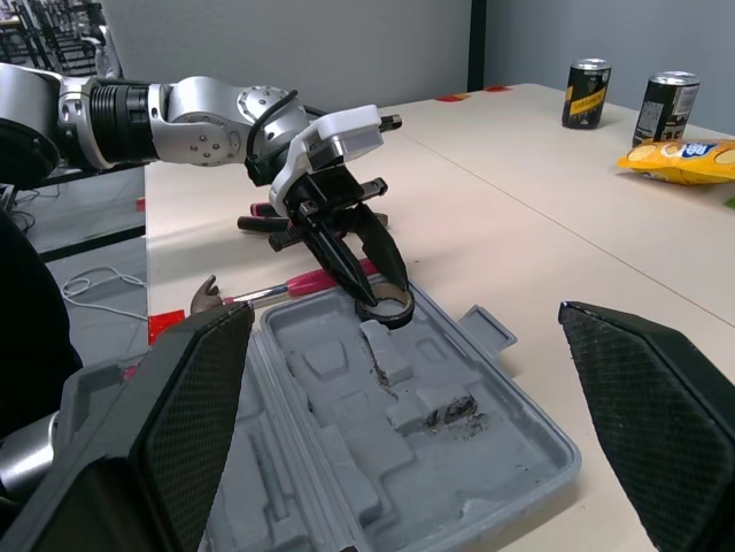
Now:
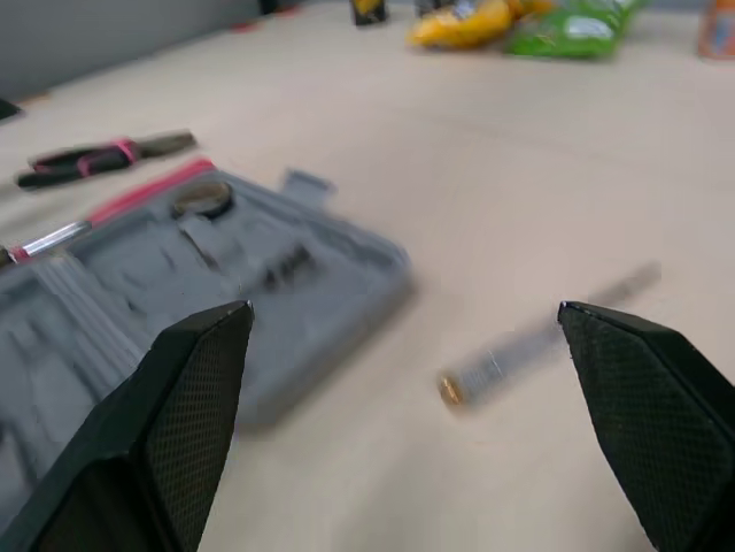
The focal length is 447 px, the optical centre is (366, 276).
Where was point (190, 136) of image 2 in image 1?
[386, 217]
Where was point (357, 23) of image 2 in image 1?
[567, 123]
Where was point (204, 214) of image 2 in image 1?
[386, 323]
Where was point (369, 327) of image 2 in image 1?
[521, 522]
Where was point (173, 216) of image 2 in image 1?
[357, 312]
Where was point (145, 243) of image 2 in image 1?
[329, 331]
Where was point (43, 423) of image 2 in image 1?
[222, 496]
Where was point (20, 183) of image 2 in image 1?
[239, 225]
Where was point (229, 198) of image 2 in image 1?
[410, 310]
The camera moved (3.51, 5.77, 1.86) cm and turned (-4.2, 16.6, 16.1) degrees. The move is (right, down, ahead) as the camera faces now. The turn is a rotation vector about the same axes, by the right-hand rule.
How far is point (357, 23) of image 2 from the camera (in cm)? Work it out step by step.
In image 1: (567, 123)
Lens distortion: small
Corrected for the turn = (567, 123) rotated by (4.2, -16.6, -16.1) degrees = (380, 67)
Disparity in y = 67 - 23 = 44 px
Pixels from centre = 67 - 276 = -209 px
Depth = (focal length * move down - pixels from centre * move ahead) / disparity = (447 * 5.77 - (-209) * 1.86) / 44 = (2579.19 - (-388.74)) / 44 = 2967.93 / 44 = 67.5 cm
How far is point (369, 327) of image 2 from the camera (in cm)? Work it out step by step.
In image 1: (521, 522)
Lens distortion: small
Corrected for the turn = (521, 522) rotated by (4.2, -16.6, -16.1) degrees = (435, 436)
Disparity in y = 436 - 327 = 109 px
Pixels from centre = 436 - 276 = 160 px
Depth = (focal length * move down - pixels from centre * move ahead) / disparity = (447 * 5.77 - 160 * 1.86) / 109 = (2579.19 - 297.6) / 109 = 2281.59 / 109 = 20.9 cm
